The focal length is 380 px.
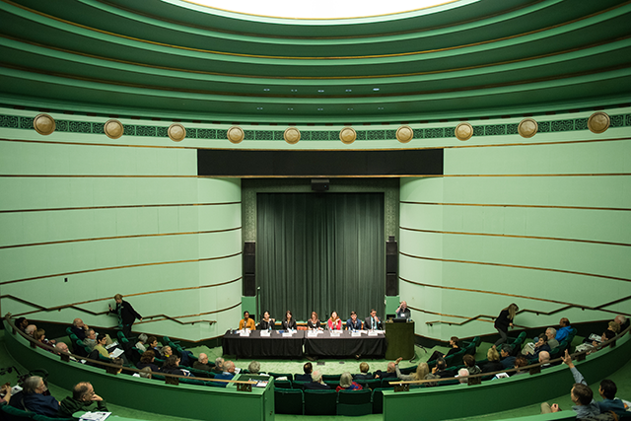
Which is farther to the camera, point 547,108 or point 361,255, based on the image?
point 361,255

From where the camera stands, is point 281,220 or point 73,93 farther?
point 281,220

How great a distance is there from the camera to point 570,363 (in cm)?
504

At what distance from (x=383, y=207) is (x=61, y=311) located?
323 inches

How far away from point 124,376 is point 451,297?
7.44 m

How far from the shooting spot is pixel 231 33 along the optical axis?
6684mm

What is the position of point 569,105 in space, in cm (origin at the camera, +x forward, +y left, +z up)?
(826, -546, 225)

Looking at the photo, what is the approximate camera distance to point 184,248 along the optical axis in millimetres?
9664

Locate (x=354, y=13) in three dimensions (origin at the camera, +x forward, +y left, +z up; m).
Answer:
(6.78, -0.69, 3.48)

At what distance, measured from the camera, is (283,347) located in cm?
883

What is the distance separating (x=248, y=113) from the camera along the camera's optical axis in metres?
9.94

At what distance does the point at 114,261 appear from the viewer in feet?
29.2

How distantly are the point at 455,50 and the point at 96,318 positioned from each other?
932 cm

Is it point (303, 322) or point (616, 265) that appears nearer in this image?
point (616, 265)

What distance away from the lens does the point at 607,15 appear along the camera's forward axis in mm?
5434

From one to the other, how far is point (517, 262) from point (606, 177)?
252cm

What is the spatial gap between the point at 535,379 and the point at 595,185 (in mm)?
4897

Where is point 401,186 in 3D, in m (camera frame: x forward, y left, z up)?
(10.55, -2.37, 0.65)

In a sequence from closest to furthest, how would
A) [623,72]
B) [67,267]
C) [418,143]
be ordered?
[623,72] < [67,267] < [418,143]

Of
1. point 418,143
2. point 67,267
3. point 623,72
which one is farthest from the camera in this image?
point 418,143

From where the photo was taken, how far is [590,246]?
811 centimetres

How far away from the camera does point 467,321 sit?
372 inches

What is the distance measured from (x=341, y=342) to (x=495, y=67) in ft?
21.5
